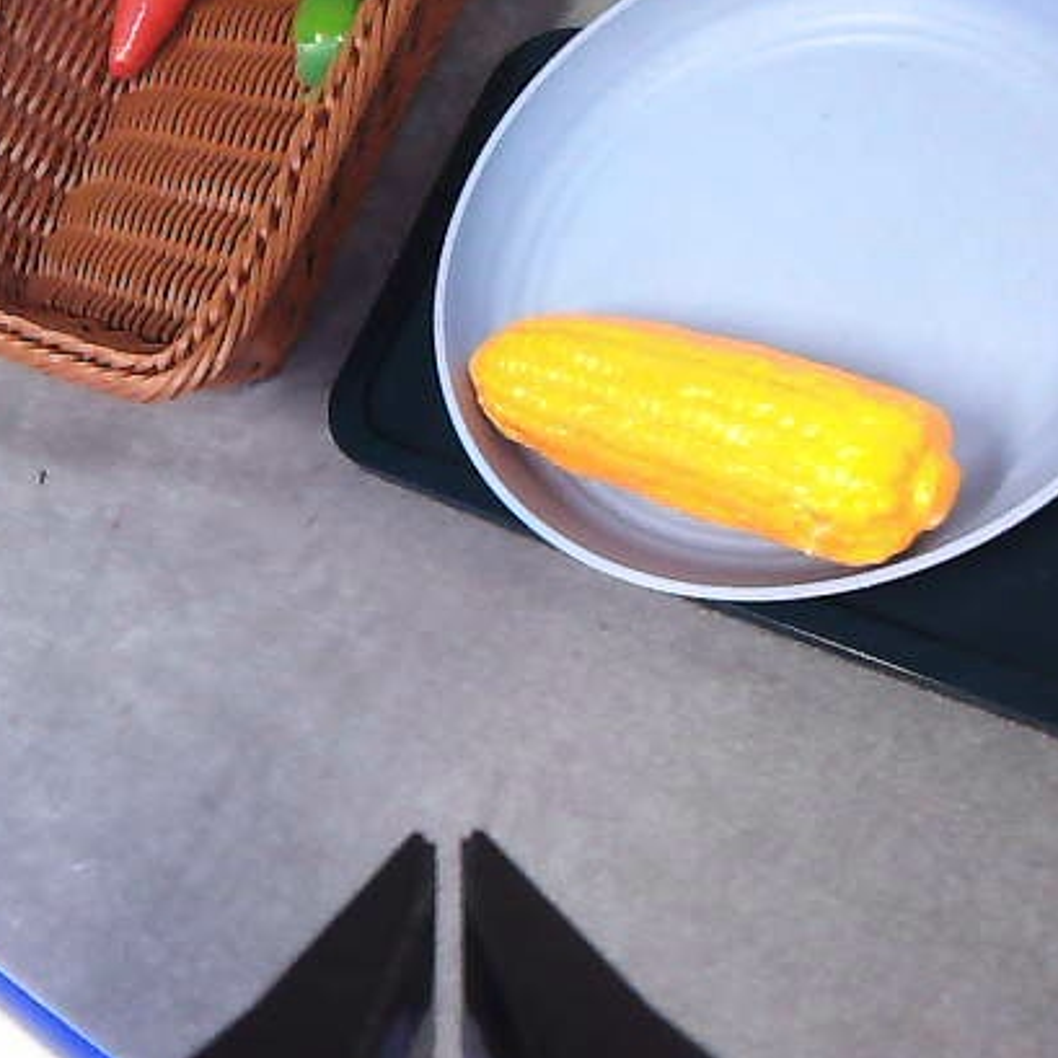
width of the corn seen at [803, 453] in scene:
4 centimeters
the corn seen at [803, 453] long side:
13 centimeters
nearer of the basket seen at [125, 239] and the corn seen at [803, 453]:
the corn
